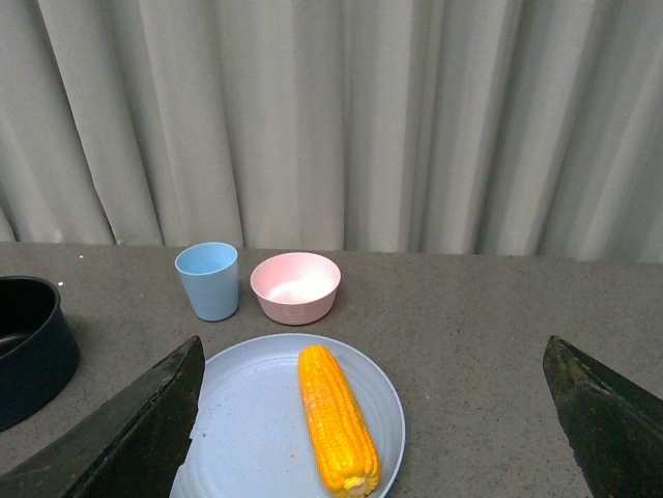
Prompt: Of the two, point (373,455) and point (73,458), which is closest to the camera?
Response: Point (73,458)

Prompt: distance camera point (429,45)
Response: 22.0 inches

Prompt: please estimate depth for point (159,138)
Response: 24.6 inches

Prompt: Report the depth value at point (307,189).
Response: 25.1 inches

